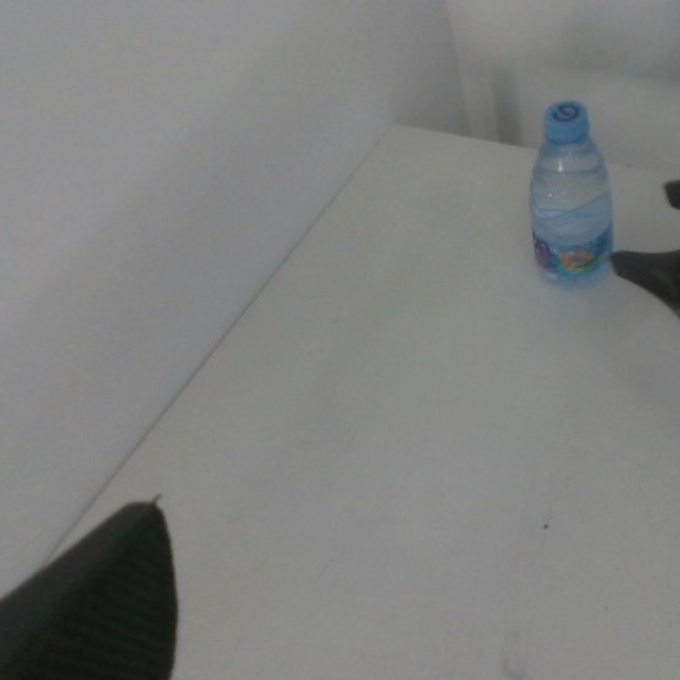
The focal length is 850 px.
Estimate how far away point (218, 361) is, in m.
0.769
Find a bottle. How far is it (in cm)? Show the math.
Pixel: (569, 180)
Edges: (531, 191), (609, 191)
Size in pixels = 609 - 531 = 78 px
Real size ≈ 5.7 cm
Depth = focal length * real size / size in pixels = 850 * 5.7 / 78 = 62.1 cm
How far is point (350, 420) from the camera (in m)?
0.695
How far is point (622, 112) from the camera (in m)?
0.940
